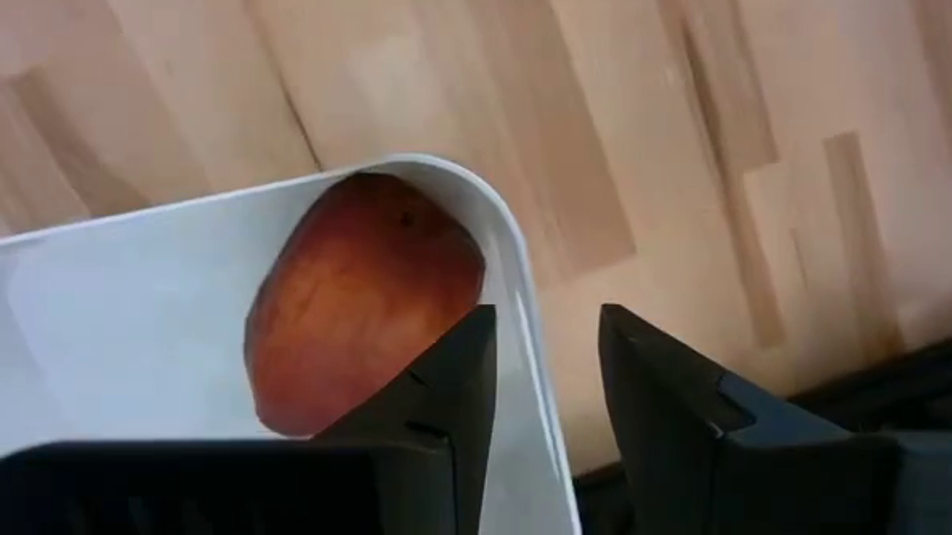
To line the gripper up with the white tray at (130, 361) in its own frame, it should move 16.3 centimetres left and 5.9 centimetres down.
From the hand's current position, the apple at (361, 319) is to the left.
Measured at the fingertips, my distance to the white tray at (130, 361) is 19.1 centimetres.
